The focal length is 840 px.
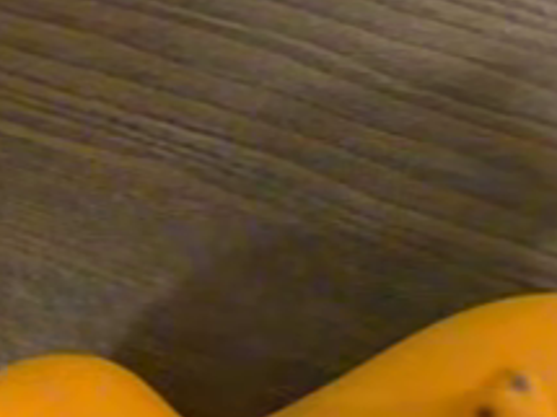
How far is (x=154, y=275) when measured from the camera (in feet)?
0.545

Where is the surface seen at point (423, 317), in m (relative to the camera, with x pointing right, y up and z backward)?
(0.027, -0.021, -0.158)

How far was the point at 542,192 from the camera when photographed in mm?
161

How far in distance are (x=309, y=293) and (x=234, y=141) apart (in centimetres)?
3.4

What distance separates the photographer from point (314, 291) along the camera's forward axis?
0.531 ft

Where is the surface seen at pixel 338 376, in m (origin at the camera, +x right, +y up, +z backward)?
(0.011, -0.032, -0.158)

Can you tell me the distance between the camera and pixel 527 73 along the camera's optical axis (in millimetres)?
167

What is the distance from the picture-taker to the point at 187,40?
177 mm

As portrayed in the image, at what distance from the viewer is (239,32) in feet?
0.576

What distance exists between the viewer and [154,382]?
161 millimetres

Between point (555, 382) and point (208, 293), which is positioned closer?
point (555, 382)

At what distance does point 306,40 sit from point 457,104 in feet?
0.108

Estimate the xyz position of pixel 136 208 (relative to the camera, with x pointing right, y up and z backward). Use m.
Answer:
(-0.029, 0.000, -0.170)

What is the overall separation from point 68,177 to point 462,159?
0.079m

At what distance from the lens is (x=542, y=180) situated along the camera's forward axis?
162mm

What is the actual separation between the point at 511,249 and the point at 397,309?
2.4cm

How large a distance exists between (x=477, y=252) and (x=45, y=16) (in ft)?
0.337

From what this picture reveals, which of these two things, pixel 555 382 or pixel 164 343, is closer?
pixel 555 382

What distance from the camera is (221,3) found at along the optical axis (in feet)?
0.583

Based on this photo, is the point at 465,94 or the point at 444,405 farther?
the point at 465,94
